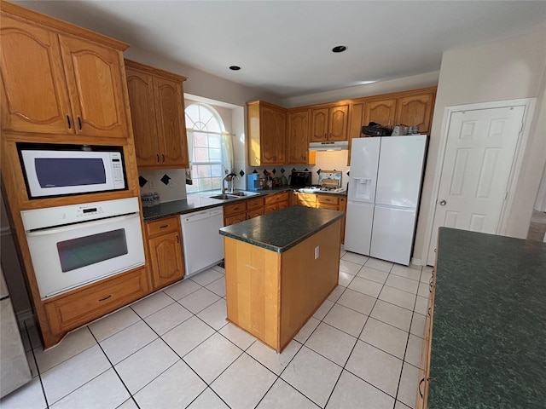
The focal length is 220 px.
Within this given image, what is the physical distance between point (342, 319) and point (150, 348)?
5.35 ft

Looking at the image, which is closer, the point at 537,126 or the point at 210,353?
the point at 210,353

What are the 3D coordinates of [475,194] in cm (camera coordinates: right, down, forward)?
(236, -11, 257)

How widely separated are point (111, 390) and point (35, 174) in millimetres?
1540

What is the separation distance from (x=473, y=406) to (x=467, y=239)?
1.43 meters

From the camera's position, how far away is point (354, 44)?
7.52 feet

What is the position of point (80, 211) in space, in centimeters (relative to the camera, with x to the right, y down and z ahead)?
(-150, 6, 173)

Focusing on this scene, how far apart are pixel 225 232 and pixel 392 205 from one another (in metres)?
2.33

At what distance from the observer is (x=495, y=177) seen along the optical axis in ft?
8.04

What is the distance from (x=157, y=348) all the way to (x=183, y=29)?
2755mm

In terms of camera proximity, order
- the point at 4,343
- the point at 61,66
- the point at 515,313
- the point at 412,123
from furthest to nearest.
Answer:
the point at 412,123 > the point at 61,66 > the point at 4,343 > the point at 515,313

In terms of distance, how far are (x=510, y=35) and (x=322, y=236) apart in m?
2.68

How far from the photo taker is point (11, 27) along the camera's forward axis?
1.37m

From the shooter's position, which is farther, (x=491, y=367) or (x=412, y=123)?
(x=412, y=123)

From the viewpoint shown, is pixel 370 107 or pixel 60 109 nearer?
pixel 60 109

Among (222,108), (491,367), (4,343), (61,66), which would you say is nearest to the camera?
(491,367)

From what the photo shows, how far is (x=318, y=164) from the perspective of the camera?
429 cm

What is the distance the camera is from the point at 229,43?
2297 millimetres

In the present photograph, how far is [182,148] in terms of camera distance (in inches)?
106

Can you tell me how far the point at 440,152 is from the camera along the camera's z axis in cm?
269

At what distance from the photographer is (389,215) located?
3.00m

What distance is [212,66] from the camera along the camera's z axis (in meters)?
2.91

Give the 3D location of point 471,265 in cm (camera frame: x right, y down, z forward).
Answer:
(111, 34, 124)
